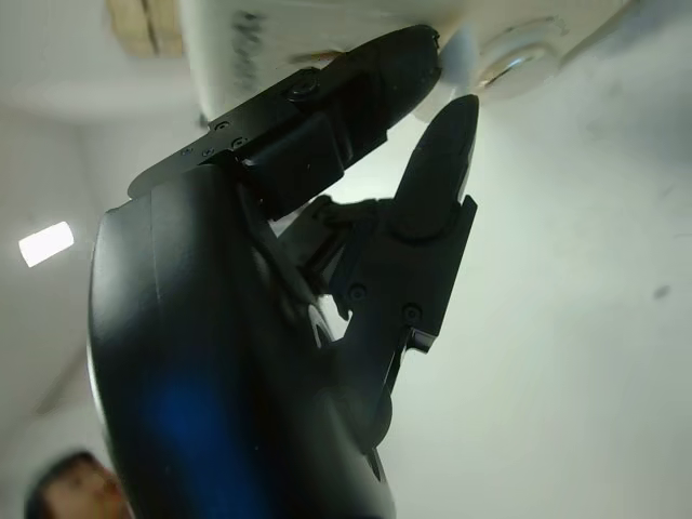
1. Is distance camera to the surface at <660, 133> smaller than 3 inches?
No.
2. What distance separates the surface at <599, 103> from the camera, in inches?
Close to 4.6 inches.
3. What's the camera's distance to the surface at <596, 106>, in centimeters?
Estimated at 11.8 centimeters.
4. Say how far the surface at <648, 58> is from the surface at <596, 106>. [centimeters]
Straight line: 2.1 centimeters.
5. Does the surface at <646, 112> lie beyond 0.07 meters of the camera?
Yes.
